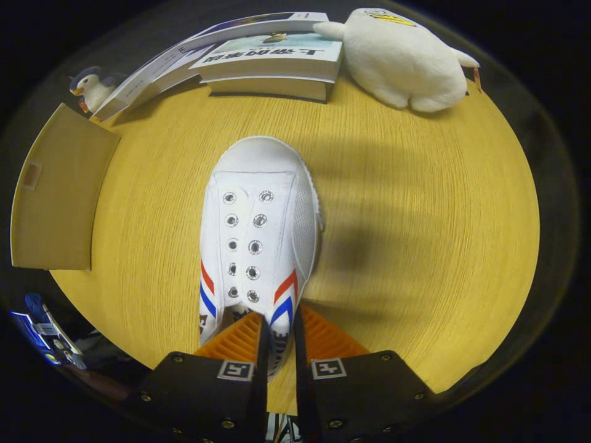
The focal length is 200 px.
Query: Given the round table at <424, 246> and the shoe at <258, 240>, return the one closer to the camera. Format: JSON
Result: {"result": "shoe"}
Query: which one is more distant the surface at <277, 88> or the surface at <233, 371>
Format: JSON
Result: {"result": "surface at <277, 88>"}
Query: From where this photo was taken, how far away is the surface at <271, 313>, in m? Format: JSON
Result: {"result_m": 0.119}
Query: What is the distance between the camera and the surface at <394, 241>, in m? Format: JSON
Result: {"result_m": 0.167}
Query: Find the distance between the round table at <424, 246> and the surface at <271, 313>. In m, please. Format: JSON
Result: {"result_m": 0.152}
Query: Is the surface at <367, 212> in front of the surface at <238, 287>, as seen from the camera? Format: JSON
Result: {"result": false}
